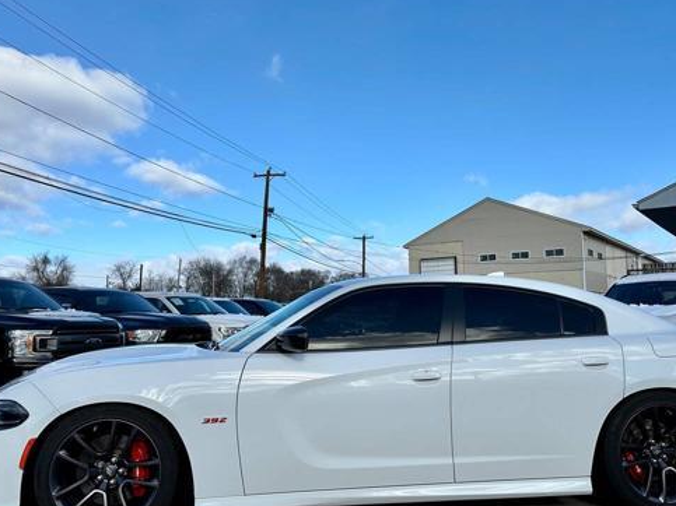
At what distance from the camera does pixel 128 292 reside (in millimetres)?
11905

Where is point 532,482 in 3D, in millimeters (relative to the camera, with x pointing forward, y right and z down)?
(3677, 1138, 1347)

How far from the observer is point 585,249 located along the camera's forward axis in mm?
48755

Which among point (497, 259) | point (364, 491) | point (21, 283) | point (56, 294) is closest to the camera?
point (364, 491)

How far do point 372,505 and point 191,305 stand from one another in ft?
36.0

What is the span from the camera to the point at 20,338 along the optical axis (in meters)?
7.72

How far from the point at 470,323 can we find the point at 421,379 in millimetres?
502

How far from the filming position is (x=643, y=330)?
395cm

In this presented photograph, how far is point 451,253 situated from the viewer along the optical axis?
175 ft

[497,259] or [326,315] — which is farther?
[497,259]

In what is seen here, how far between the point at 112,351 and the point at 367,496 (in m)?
1.93

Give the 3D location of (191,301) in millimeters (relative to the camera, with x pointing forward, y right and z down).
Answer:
(14599, -3335, 1102)

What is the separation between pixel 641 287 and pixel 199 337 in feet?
23.7

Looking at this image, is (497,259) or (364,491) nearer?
(364,491)

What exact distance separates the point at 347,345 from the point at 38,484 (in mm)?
1848

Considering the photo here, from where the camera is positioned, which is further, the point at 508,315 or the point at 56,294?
the point at 56,294

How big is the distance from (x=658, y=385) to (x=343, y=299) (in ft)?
6.50

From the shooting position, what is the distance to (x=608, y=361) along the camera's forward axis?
378 cm

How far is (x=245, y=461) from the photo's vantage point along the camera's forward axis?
354 centimetres

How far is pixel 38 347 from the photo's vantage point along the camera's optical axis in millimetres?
7735

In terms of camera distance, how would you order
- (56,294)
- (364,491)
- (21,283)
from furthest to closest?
(56,294), (21,283), (364,491)

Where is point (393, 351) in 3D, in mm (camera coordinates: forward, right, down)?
(3721, 330, 580)

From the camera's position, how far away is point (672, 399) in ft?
12.5
